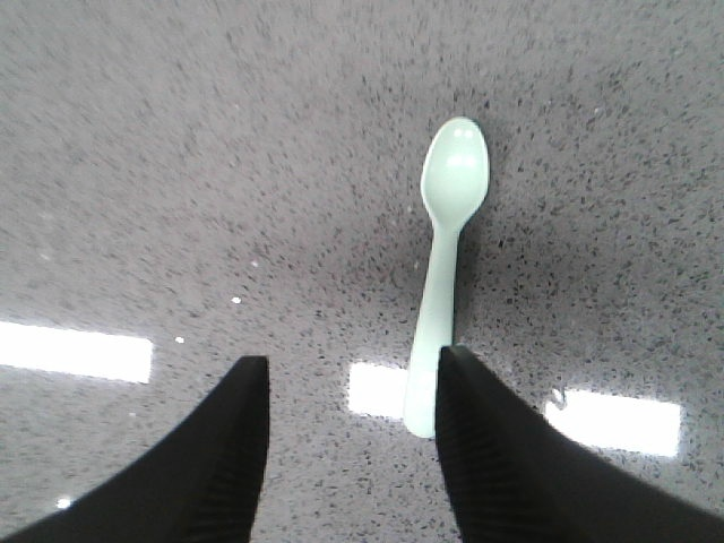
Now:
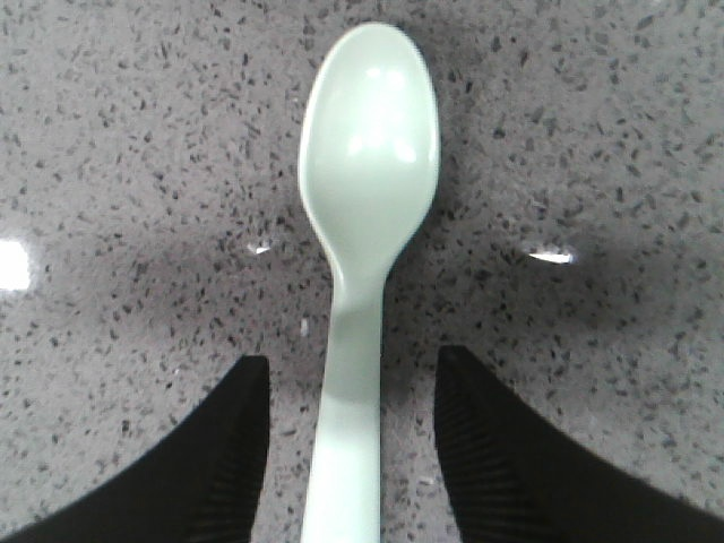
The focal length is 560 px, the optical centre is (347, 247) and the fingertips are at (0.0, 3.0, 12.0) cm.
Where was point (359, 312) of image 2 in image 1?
[445, 250]
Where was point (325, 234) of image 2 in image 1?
[431, 211]
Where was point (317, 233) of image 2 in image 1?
[427, 211]
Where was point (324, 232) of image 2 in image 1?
[431, 210]
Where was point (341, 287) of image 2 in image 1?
[437, 236]
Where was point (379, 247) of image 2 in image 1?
[457, 216]
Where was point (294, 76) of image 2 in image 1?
[421, 143]
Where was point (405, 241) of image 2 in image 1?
[470, 215]
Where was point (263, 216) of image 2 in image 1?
[400, 207]
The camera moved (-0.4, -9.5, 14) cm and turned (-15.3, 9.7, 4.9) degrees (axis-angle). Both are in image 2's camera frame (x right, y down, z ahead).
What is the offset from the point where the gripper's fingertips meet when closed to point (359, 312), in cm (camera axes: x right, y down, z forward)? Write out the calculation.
Same point in image 1: (445, 250)
Lens distortion: small
Corrected for the turn = (445, 250) rotated by (15.3, -9.7, -4.9) degrees = (344, 93)
Disparity in y = 93 − 312 = -219 px
Pixels from centre = 93 − 247 = -154 px
Depth = (focal length × move down − pixels from centre × move ahead) / disparity = (560 × (-9.5) − (-154) × 14) / (-219) = (-5320 − (-2156)) / (-219) = -3164 / (-219) = 14.4 cm
Right of the camera = (x − centre x) × depth / focal length = (359 − 347) × 14.4 / 560 = 0.3 cm
Down from the camera = (y − centre y) × depth / focal length = (312 − 247) × 14.4 / 560 = 1.7 cm
Offset = (right, down, depth) − fingertips = (0.3, 1.7, 14.4) − (0.0, 3.0, 12.0) = (0.3, -1.3, 2.4) cm
Would closing now pinch that exact spot? no
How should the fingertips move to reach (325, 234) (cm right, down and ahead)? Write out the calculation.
Same point in image 1: (431, 211)
Lens distortion: small
Corrected for the turn = (431, 211) rotated by (15.3, -9.7, -4.9) degrees = (327, 52)
Disparity in y = 52 − 234 = -182 px
Pixels from centre = 52 − 247 = -195 px
Depth = (focal length × move down − pixels from centre × move ahead) / disparity = (560 × (-9.5) − (-195) × 14) / (-182) = (-5320 − (-2730)) / (-182) = -2590 / (-182) = 14.2 cm
Right of the camera = (x − centre x) × depth / focal length = (325 − 347) × 14.2 / 560 = -0.6 cm
Down from the camera = (y − centre y) × depth / focal length = (234 − 247) × 14.2 / 560 = -0.3 cm
Offset = (right, down, depth) − fingertips = (-0.6, -0.3, 14.2) − (0.0, 3.0, 12.0) = (-0.6, -3.3, 2.2) cm
Would closing now pinch that exact spot? no
